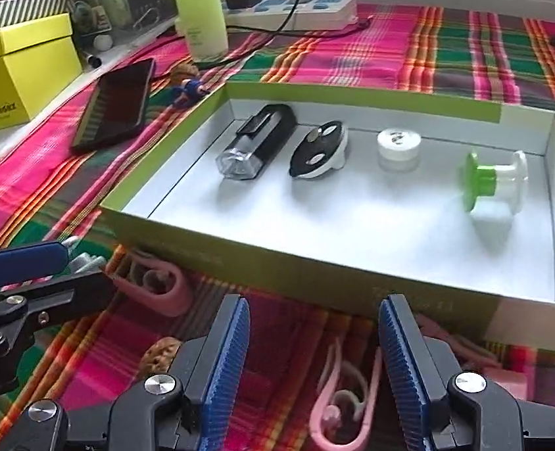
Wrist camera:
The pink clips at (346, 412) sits 6 inches from the camera.
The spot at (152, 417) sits 3 inches from the camera.
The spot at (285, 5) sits 18 inches from the camera.
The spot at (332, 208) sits 9 inches from the camera.
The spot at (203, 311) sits 8 inches from the camera.
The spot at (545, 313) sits 5 inches from the camera.
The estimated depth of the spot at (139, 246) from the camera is 9 inches.
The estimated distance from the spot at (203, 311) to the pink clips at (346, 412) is 3 inches.
